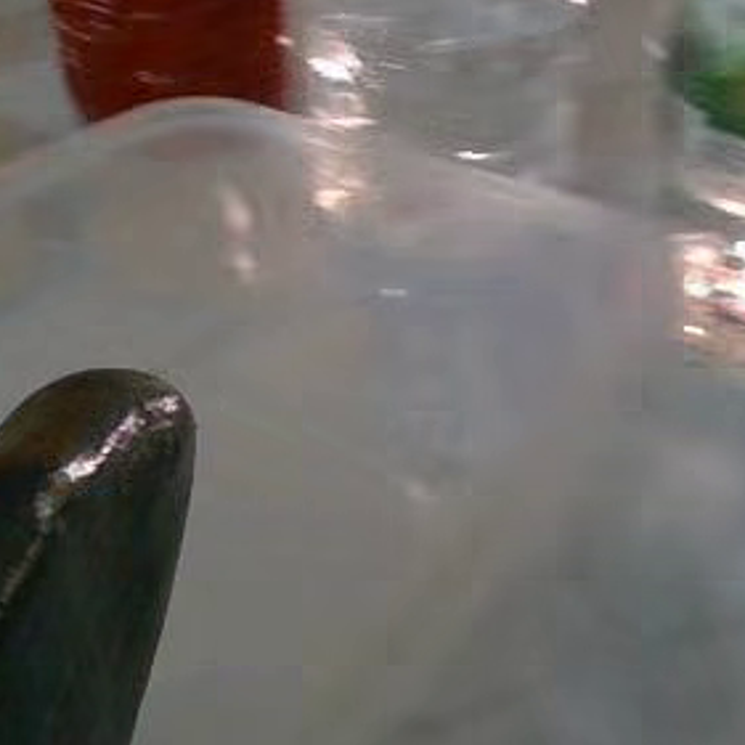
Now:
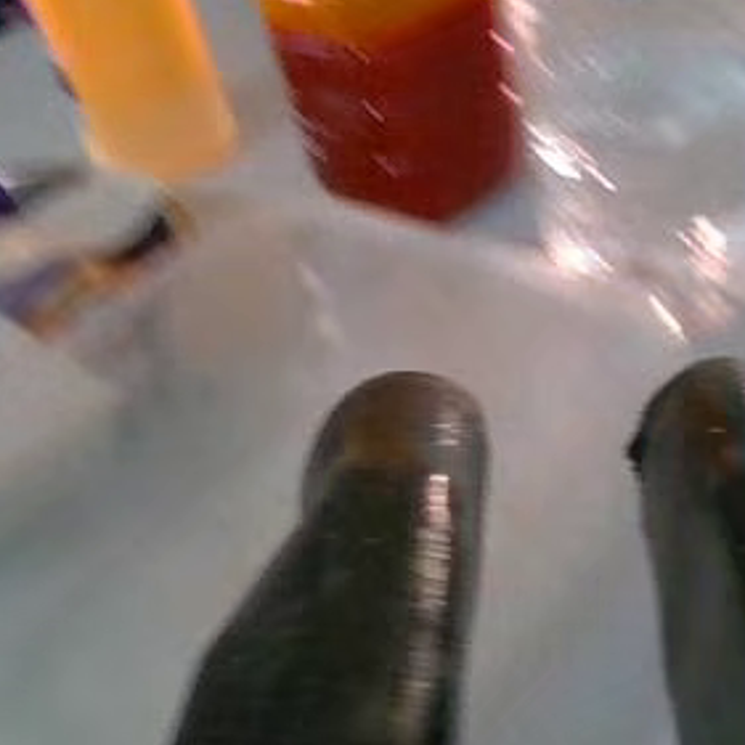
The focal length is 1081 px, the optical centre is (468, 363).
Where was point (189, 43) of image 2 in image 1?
out of view
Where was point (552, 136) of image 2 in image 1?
[326, 38]
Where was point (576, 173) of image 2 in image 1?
[346, 75]
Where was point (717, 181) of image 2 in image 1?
[484, 94]
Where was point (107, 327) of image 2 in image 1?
out of view
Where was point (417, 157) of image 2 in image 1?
[180, 70]
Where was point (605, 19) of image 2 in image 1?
out of view
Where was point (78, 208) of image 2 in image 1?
out of view
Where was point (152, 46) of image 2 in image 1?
out of view
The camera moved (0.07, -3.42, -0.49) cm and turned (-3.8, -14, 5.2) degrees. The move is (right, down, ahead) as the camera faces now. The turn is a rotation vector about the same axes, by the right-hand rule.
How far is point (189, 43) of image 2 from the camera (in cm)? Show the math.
In image 1: out of view, so can't triangulate
Depth by eye ≈ 33.7 cm
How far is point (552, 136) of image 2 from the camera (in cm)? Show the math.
In image 1: (326, 38)
Lens distortion: small
With the camera's turn undone = (326, 38) rotated by (3.8, 14, -5.2) degrees = (558, -38)
Shift in y = -38 - 136 = -174 px
Pixels from centre = -38 - 363 = -401 px
Depth = (focal length * move down - pixels from centre * move ahead) / shift = (1081 * (-3.42) - (-401) * (-0.49)) / (-174) = (-3697.02 - 196.49) / (-174) = -3893.51 / (-174) = 22.4 cm
